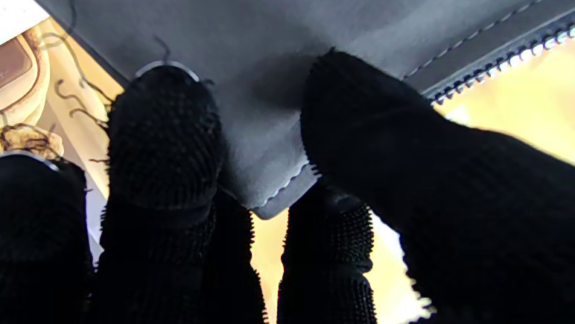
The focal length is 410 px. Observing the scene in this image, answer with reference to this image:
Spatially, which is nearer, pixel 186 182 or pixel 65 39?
pixel 186 182

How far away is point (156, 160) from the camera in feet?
0.23

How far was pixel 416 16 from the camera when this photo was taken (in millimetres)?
124

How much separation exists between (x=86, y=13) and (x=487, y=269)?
3.87 inches

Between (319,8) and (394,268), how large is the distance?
0.56m

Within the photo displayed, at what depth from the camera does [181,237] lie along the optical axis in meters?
0.08

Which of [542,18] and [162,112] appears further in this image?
[542,18]

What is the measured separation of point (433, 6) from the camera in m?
0.12

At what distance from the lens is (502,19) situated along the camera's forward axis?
13.7cm

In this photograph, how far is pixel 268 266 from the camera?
0.54 metres

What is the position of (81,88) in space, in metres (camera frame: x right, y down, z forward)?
(-0.245, -0.088, 0.449)

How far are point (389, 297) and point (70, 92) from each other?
20.07 inches

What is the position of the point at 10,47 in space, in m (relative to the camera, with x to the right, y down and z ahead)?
(-0.323, -0.134, 0.423)

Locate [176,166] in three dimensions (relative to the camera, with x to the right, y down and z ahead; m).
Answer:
(-0.020, 0.001, 0.071)

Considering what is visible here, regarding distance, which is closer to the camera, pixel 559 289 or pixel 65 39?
pixel 559 289

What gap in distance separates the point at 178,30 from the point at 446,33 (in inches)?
3.22

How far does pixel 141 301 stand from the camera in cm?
7.6

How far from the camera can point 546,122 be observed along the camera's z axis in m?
0.75

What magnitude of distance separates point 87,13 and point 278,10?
49 millimetres

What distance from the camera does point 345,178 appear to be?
80 millimetres

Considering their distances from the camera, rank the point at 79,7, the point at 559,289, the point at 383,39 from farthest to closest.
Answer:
the point at 383,39 > the point at 79,7 > the point at 559,289

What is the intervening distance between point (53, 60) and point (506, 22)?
18.30 inches

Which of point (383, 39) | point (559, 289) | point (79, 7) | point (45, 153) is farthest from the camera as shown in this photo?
point (45, 153)
